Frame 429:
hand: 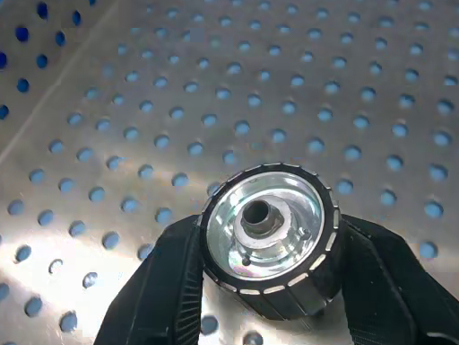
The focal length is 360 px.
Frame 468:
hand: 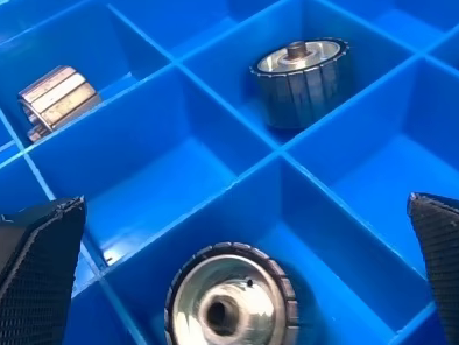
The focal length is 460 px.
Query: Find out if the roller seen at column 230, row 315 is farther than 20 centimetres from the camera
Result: No.
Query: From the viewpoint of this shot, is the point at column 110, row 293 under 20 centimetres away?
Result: Yes.
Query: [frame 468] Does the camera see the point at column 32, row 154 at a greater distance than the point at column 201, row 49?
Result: No.
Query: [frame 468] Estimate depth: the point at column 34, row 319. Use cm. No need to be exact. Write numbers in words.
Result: Seven centimetres.
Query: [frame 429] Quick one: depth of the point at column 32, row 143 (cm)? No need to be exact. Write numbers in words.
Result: Sixteen centimetres.
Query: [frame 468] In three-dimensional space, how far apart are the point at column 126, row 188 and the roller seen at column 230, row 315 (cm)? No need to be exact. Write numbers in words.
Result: Seven centimetres.
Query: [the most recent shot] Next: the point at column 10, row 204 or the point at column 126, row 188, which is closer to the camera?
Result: The point at column 10, row 204.
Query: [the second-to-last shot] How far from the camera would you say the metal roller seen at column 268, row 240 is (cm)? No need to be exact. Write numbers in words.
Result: Eight centimetres.
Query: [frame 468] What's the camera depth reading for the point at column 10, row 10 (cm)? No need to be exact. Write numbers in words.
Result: Fifteen centimetres.
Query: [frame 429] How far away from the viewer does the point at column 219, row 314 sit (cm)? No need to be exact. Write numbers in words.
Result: Twelve centimetres.
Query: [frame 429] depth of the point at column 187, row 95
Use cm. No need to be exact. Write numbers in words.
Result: Seventeen centimetres.
